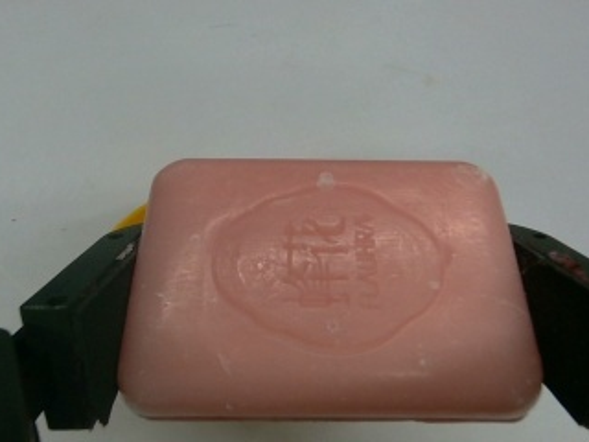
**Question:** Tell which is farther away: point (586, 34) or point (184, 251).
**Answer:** Looks like point (586, 34).

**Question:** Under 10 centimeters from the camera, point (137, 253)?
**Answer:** yep

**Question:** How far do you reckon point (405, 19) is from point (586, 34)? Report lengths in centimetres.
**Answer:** Best guess: 12.5 centimeters.

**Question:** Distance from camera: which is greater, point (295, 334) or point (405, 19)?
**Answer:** That's point (405, 19).

